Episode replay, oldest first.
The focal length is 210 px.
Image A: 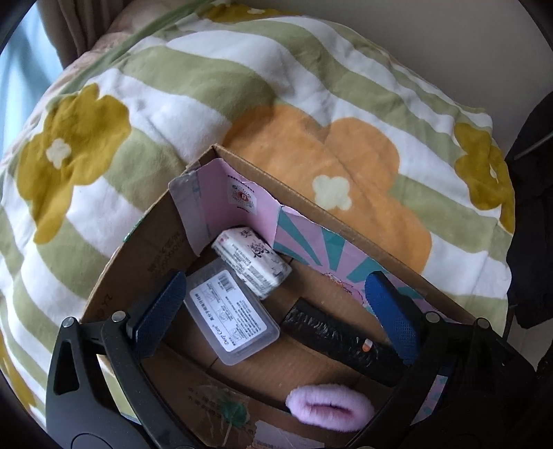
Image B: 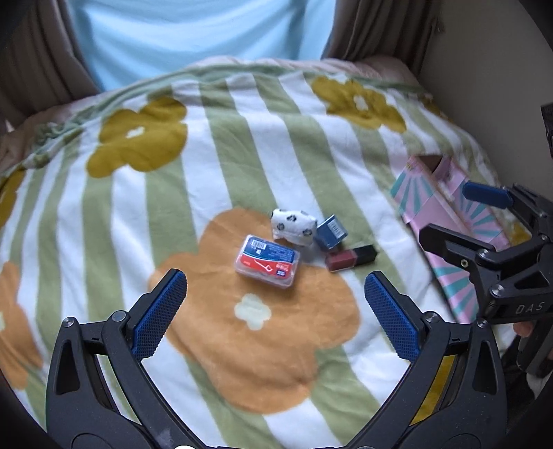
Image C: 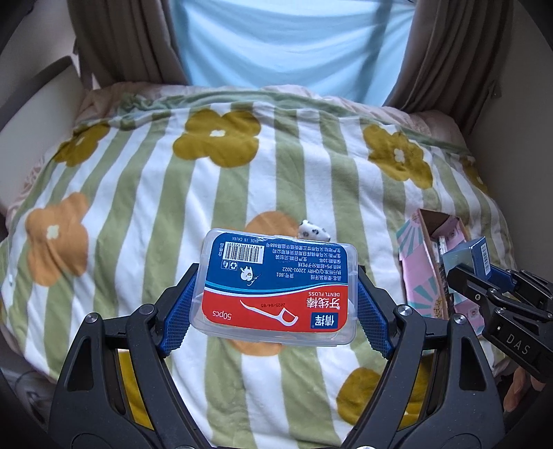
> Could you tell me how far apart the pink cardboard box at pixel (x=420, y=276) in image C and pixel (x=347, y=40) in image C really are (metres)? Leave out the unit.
1.017
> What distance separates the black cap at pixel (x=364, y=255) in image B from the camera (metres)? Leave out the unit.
0.300
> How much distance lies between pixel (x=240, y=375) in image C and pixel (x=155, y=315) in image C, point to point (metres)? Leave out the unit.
0.313
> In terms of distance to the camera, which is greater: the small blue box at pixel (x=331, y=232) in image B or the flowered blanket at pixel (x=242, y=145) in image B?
flowered blanket
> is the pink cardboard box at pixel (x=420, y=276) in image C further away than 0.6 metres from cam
no
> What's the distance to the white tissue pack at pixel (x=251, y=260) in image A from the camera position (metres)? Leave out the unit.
0.169
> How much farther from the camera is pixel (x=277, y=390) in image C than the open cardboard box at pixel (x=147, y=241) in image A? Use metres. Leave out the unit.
0.128
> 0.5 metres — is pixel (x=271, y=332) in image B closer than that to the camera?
yes
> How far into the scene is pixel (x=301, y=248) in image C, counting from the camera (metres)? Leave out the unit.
0.098
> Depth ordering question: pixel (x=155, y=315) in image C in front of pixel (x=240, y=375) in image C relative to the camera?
yes
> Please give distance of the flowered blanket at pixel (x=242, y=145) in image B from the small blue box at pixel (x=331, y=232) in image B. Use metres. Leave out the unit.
0.218
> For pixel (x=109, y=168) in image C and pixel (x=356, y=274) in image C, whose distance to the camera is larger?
pixel (x=109, y=168) in image C
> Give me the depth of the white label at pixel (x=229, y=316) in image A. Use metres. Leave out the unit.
0.157
